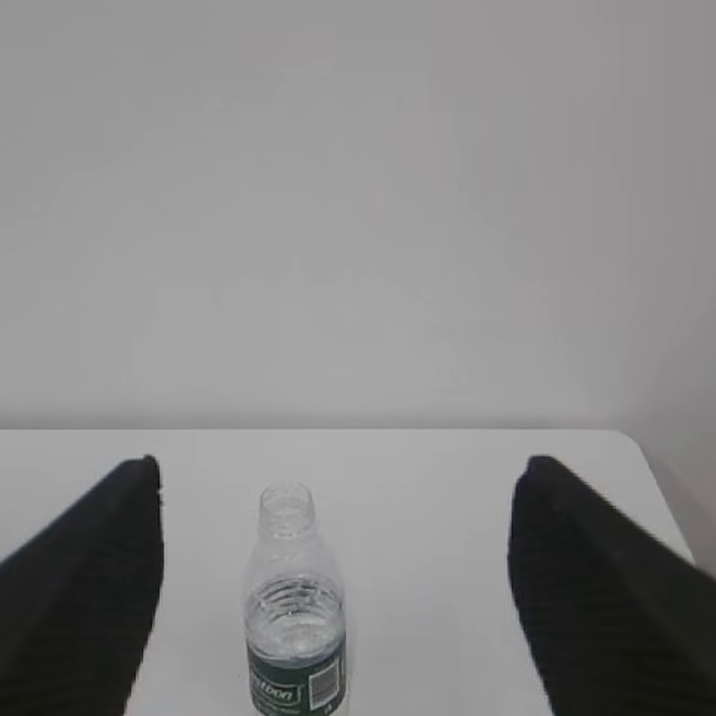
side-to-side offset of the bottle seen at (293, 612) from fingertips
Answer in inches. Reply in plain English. Looks like 0.7 inches to the left.
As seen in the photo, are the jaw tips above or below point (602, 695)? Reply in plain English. The jaw tips appear above point (602, 695) in the photo.
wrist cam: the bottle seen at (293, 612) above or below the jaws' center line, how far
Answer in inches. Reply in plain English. The bottle seen at (293, 612) is 9.6 inches down.
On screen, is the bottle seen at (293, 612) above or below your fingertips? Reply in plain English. In the photo, the bottle seen at (293, 612) is below the fingertips.
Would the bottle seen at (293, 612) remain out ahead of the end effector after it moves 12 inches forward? No
